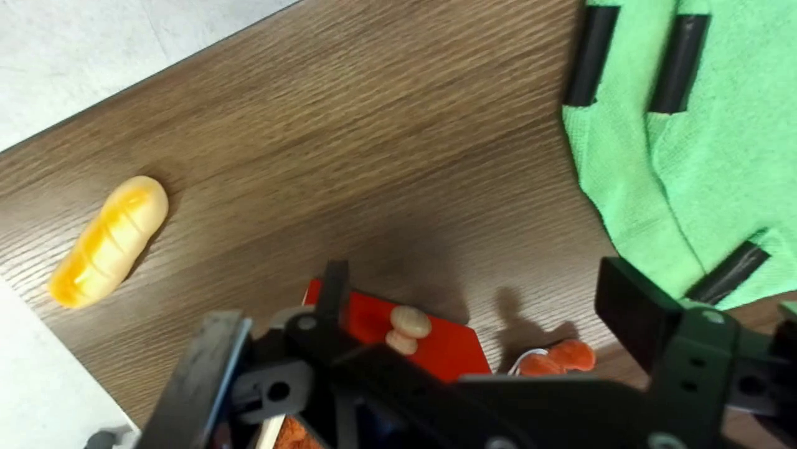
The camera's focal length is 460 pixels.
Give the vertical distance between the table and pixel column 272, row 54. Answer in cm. 0.0 cm
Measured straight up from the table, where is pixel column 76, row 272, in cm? 2.4 cm
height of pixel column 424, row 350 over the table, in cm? 3.6 cm
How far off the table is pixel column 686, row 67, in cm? 1.8 cm
